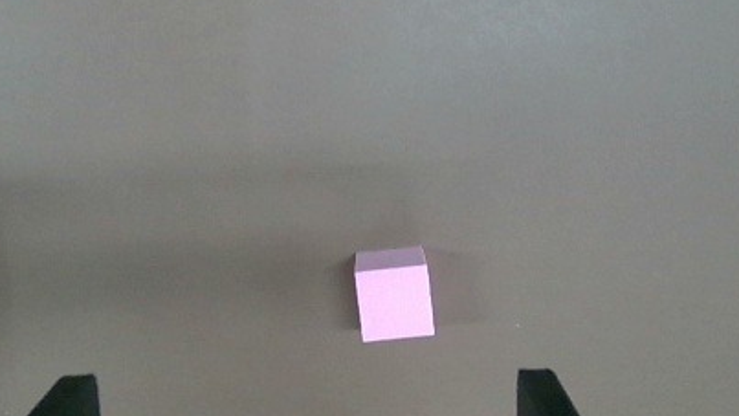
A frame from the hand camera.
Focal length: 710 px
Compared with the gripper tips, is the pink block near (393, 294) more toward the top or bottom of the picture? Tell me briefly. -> The pink block near (393, 294) is nearer the top of the picture than the gripper tips.
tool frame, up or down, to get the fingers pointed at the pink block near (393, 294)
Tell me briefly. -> It's down.
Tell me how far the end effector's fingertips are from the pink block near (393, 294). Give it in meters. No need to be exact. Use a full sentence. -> The distance separating the pink block near (393, 294) from the fingertips is 0.43 meters.
